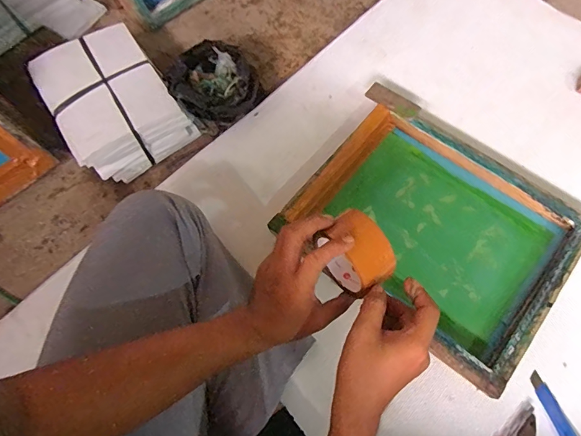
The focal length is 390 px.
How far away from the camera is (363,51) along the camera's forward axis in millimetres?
823

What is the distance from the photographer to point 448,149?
705mm

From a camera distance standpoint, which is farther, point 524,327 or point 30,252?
point 30,252

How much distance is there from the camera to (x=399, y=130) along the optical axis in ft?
2.482

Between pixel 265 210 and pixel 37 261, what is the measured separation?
1.378 feet

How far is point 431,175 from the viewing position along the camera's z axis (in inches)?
28.24

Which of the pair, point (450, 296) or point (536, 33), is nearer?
point (450, 296)

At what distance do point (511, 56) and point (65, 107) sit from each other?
2.956ft

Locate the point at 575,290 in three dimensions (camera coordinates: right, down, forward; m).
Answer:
(0.497, 0.128, 0.627)

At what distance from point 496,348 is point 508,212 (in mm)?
242

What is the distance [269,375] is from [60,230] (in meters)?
0.488

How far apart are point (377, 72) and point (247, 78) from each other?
26.7cm

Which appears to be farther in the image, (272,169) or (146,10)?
(146,10)

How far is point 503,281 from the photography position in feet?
2.065

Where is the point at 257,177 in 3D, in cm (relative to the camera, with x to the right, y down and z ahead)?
(-5.9, -7.8, 76.7)

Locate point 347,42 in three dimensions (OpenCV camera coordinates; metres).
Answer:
(0.129, -0.384, 0.845)

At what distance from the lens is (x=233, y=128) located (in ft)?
2.677

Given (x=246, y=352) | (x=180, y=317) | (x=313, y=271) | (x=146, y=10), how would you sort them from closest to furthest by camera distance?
(x=313, y=271)
(x=246, y=352)
(x=180, y=317)
(x=146, y=10)

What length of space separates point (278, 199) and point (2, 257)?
50.0cm

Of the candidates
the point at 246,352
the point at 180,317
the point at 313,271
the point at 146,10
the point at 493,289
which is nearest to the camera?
the point at 313,271

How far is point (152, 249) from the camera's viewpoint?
1.975 feet

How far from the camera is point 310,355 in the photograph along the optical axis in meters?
0.649

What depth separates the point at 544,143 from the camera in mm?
750
